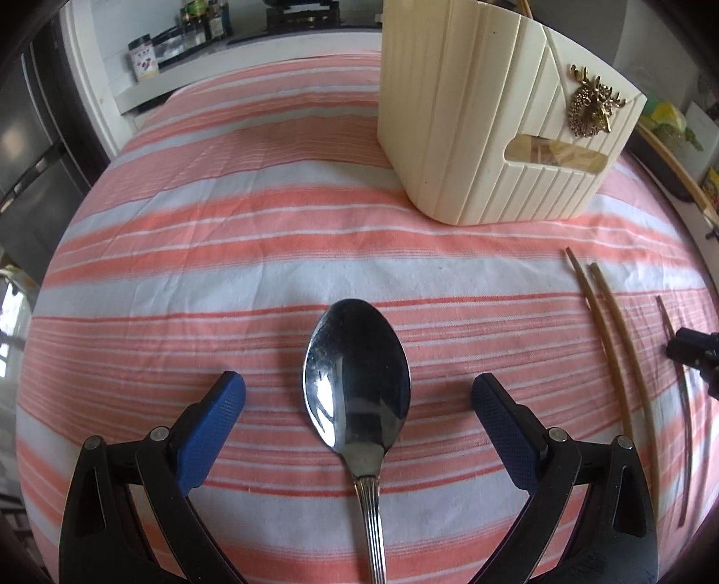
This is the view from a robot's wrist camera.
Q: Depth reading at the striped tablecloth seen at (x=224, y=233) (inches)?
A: 5.7 inches
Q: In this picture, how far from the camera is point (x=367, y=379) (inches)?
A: 3.8 inches
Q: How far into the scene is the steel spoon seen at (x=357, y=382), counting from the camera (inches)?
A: 3.8 inches
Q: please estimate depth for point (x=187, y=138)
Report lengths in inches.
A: 8.3 inches
